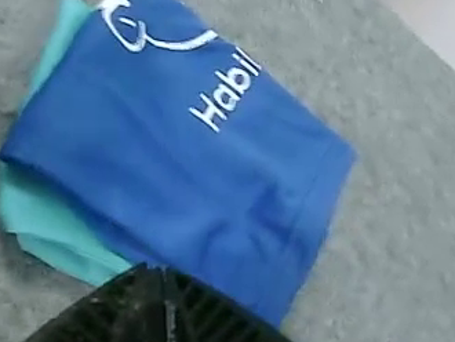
The estimated width of the blue shirt is 17.5 cm.
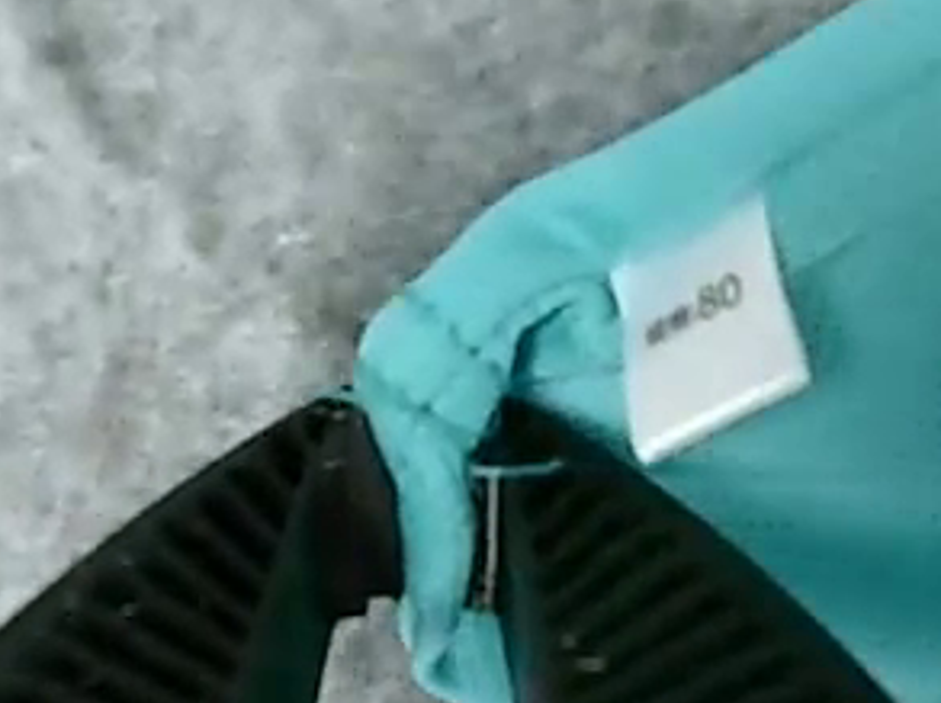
The estimated width of the white label is 1.3 cm.
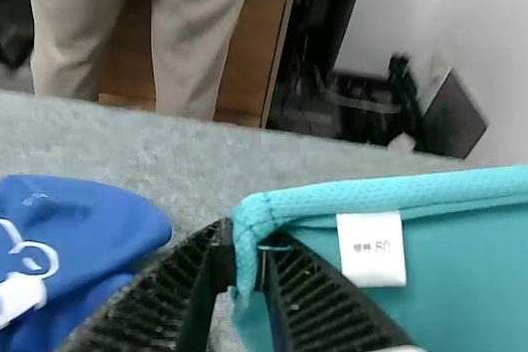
The estimated width of the small white tag is 1.8 cm.
